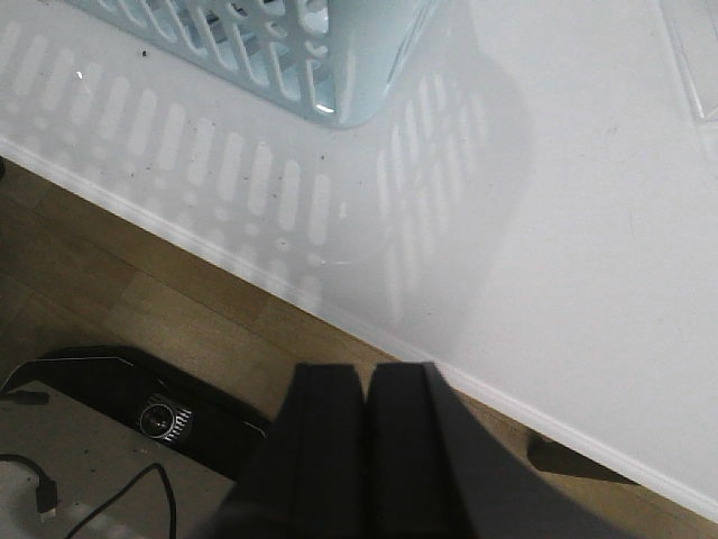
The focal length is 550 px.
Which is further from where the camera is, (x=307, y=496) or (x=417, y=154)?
(x=417, y=154)

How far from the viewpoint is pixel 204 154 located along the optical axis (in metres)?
0.325

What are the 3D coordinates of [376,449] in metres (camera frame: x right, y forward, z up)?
(0.003, 0.088, -0.031)

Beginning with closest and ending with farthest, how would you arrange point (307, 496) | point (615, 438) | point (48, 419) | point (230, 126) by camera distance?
1. point (307, 496)
2. point (615, 438)
3. point (230, 126)
4. point (48, 419)

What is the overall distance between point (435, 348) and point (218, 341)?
0.850 metres

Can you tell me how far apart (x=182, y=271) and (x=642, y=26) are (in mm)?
943

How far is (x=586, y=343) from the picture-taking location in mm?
311

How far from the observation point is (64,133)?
1.063 ft

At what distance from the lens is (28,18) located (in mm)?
341

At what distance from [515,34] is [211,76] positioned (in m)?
0.194

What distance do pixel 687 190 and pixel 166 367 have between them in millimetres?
961

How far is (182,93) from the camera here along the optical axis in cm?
33.4

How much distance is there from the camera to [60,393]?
918mm

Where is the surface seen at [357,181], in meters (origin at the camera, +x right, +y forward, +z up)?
(0.001, 0.327, 0.045)

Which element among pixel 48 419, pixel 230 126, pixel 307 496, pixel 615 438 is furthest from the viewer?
pixel 48 419

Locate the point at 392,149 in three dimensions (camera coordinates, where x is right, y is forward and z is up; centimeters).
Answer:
(2.2, 33.3, 6.4)

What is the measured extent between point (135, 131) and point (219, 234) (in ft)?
0.264

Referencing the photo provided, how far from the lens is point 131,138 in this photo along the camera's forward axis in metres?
0.325

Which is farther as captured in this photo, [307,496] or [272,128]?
[272,128]

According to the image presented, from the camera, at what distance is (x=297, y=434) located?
0.291ft

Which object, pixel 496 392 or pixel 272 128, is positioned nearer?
pixel 496 392

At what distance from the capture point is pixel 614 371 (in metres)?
0.308

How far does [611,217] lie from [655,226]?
26 mm
